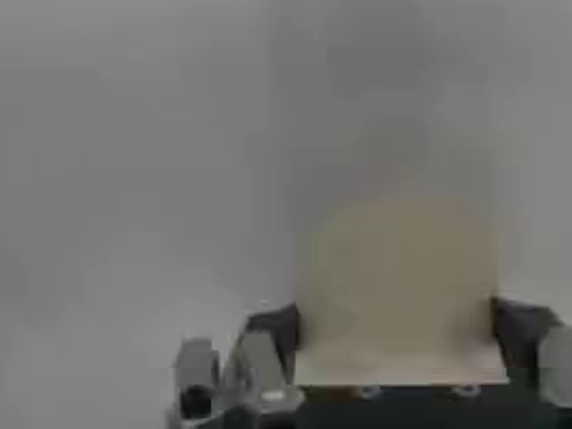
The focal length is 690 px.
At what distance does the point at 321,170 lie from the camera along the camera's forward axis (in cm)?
23.0

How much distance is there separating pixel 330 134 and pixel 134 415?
0.109 meters

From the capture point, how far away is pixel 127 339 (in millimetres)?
227

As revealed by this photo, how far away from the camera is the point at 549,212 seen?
243mm

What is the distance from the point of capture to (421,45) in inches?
9.09

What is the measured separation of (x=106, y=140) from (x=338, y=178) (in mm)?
75

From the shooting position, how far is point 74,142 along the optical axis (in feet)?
0.719

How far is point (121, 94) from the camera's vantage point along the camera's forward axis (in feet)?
0.720

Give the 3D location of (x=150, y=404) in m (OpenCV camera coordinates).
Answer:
(-0.042, 0.060, 0.229)

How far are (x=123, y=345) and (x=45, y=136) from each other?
0.226 ft

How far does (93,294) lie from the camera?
0.224 meters

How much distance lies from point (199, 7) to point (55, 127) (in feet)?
0.190

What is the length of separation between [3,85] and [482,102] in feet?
0.509

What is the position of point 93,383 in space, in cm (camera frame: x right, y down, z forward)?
(-5.9, 5.2, 22.6)

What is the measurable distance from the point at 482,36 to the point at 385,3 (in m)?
0.037

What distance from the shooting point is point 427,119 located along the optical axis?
0.766 feet

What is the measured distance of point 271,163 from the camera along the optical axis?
228 mm

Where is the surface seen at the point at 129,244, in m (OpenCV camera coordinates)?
(-0.048, 0.009, 0.224)
